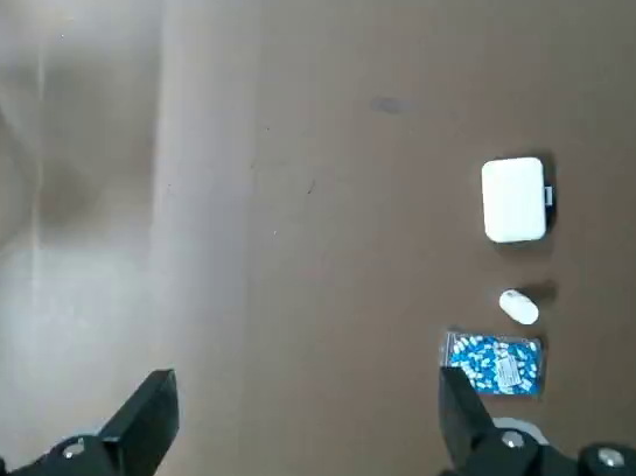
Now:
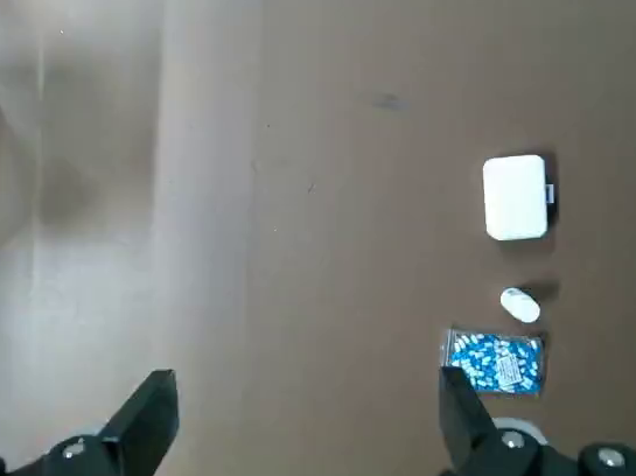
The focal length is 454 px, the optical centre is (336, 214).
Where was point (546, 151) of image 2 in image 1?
[544, 153]
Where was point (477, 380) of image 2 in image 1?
[477, 382]
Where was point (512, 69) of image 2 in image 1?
[511, 71]
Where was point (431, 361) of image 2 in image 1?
[430, 362]
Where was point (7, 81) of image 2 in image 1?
[7, 82]
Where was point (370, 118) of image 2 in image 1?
[369, 120]
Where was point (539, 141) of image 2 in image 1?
[537, 144]
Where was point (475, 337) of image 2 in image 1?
[474, 339]
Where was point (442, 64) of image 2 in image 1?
[441, 67]
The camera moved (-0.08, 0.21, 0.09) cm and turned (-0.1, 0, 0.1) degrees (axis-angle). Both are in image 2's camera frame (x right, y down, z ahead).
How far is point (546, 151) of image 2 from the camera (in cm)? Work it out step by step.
Same point in image 1: (544, 153)
Lens distortion: small
With the camera's turn undone = (544, 153) rotated by (0.1, 0, -0.1) degrees = (544, 152)
Disparity in x = 544 - 546 = -2 px, too small to triangulate
Depth ≈ 61.0 cm
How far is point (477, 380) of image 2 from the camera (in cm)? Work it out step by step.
Same point in image 1: (477, 382)
Lens distortion: small
With the camera's turn undone = (477, 382) rotated by (0.1, 0, -0.1) degrees = (477, 381)
Disparity in y = 381 - 380 = 1 px, too small to triangulate
Depth ≈ 63.1 cm
